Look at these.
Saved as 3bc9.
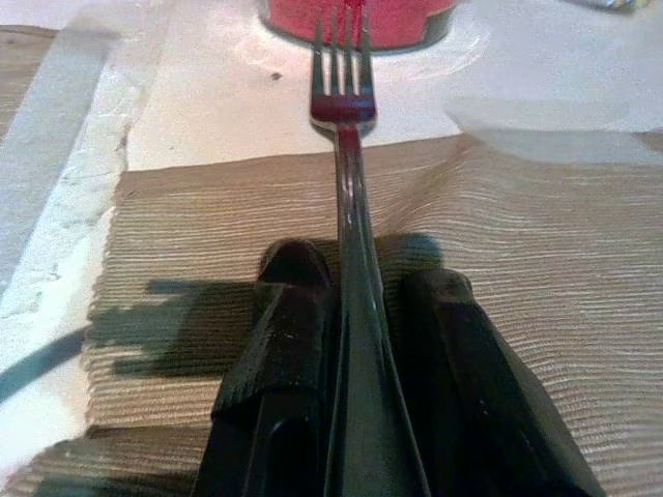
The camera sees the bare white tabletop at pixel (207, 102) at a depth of 16.3 cm.
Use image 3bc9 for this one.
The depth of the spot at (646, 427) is 8.7 cm.
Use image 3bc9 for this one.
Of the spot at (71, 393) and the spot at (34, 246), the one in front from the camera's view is the spot at (71, 393).
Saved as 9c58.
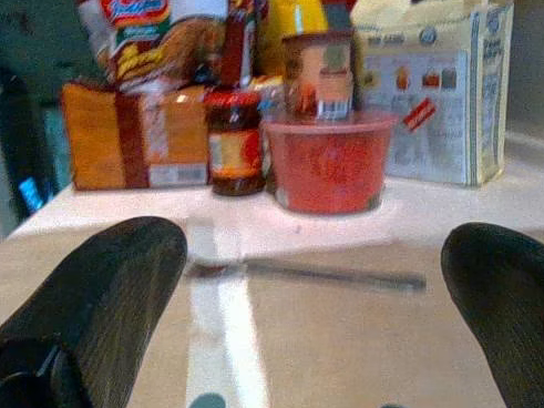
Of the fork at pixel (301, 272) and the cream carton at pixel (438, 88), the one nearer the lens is the fork.
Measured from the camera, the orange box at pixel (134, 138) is 48.3 cm away.
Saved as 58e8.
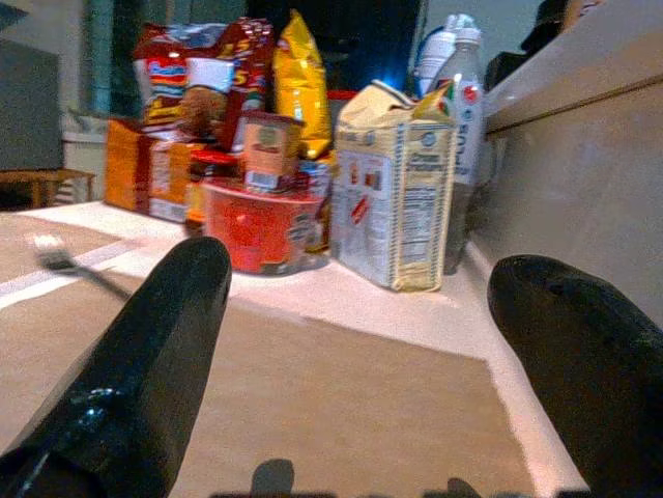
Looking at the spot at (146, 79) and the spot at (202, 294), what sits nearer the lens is the spot at (202, 294).
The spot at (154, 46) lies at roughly 53.4 cm from the camera.
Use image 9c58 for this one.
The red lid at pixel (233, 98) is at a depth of 44.4 cm.
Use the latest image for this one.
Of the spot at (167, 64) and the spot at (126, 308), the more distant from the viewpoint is the spot at (167, 64).
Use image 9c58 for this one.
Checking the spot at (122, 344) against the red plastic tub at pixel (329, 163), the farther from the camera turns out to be the red plastic tub at pixel (329, 163).
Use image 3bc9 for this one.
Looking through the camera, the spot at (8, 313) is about 10.0 cm away.
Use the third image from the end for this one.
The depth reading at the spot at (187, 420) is 8.5 cm.
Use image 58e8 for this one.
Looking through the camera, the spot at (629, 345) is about 6.3 cm away.
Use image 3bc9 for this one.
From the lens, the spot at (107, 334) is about 9.7 cm away.
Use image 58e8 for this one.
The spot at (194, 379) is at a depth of 7.4 cm.
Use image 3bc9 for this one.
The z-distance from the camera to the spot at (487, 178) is 13.7 cm.
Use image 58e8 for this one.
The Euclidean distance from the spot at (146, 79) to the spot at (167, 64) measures 3.9 cm.
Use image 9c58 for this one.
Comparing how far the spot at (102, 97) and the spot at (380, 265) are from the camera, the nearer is the spot at (380, 265).
